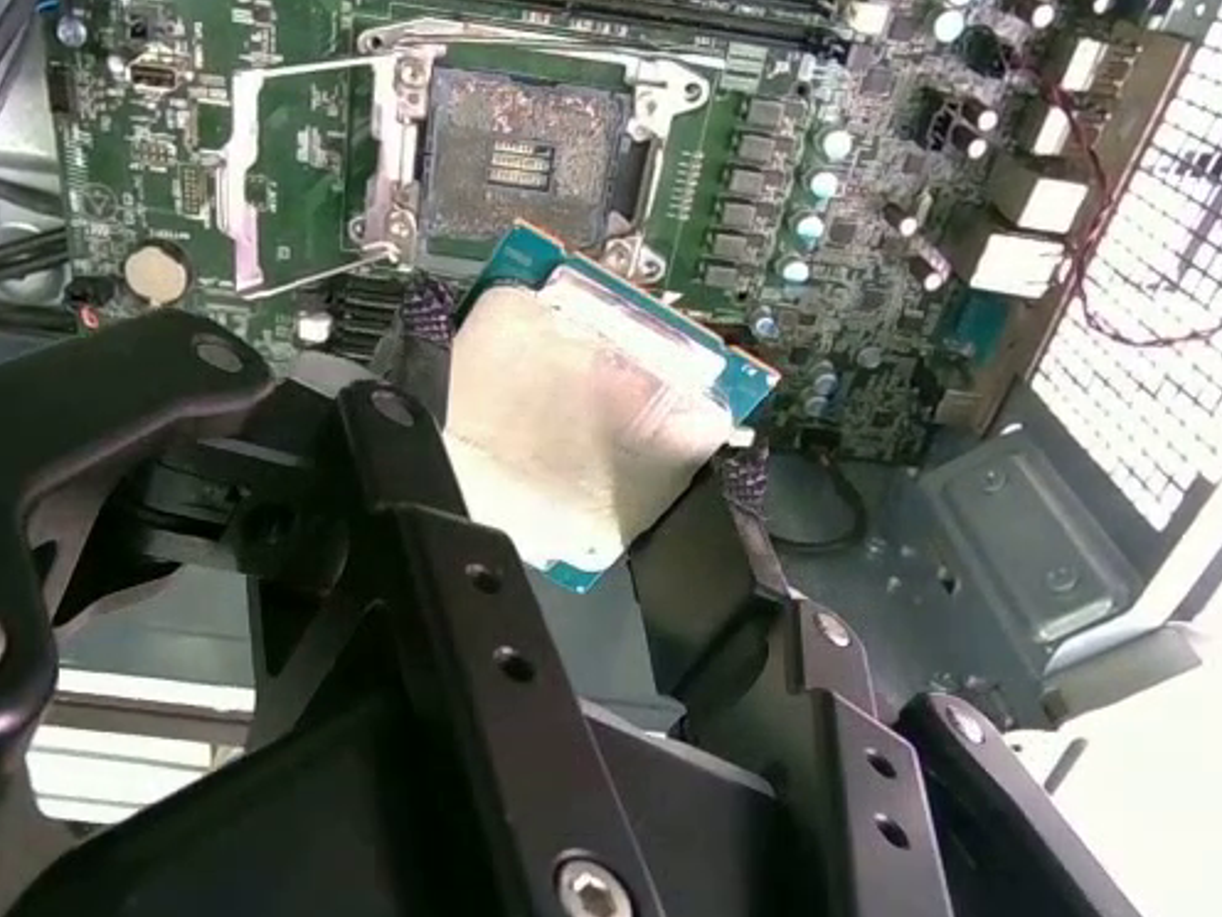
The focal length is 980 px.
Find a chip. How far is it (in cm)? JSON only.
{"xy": [518, 149], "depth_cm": 29.4}
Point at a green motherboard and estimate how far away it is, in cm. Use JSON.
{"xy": [752, 107], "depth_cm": 28.3}
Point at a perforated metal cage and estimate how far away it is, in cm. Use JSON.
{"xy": [1164, 415], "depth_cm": 24.1}
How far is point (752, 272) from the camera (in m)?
0.32
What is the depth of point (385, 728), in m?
0.08
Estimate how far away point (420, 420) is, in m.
0.11
